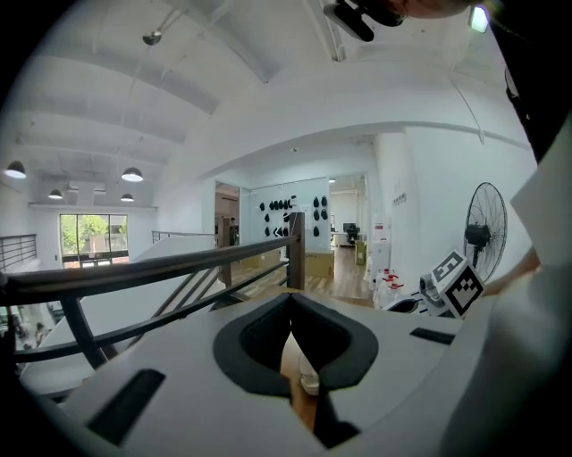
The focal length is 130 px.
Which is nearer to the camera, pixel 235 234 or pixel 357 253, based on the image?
pixel 357 253

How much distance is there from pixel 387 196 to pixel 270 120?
2206 mm

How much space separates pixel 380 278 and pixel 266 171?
3760mm

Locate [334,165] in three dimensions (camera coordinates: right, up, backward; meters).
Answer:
(1.162, 1.495, -2.974)

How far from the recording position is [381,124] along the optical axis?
98.1cm

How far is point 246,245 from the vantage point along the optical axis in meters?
0.738

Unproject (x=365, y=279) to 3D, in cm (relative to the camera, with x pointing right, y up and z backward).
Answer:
(158.8, -106.3, -239.5)

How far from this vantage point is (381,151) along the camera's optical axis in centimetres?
197.7

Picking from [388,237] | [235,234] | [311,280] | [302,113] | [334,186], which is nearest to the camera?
[302,113]

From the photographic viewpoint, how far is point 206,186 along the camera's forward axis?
9.133ft

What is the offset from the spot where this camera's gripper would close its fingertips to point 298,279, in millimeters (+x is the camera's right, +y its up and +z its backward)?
(132, -536, -1337)

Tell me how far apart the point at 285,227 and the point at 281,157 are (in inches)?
79.03

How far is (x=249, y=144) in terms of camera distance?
66.07 inches

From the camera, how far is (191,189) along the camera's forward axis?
268.1cm

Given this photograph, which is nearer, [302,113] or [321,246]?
[302,113]

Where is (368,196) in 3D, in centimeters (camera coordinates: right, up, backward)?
(179.9, 67.2, -264.4)

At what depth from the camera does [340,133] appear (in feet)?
4.060

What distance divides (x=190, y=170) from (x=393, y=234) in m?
4.047

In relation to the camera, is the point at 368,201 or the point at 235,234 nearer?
the point at 368,201

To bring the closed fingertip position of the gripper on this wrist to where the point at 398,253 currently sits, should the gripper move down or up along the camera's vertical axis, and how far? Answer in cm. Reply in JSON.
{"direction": "down", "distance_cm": 28.8}

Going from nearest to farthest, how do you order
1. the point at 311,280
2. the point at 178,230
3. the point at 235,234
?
1. the point at 311,280
2. the point at 178,230
3. the point at 235,234

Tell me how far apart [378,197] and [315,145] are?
2031mm

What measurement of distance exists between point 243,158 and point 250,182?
91.46 inches

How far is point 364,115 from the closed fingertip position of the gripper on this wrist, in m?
1.699

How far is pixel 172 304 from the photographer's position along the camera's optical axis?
4.361 feet

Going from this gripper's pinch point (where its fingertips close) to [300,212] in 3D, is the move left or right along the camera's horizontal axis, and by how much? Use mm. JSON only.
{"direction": "right", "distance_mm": 150}

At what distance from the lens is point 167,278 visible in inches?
14.59
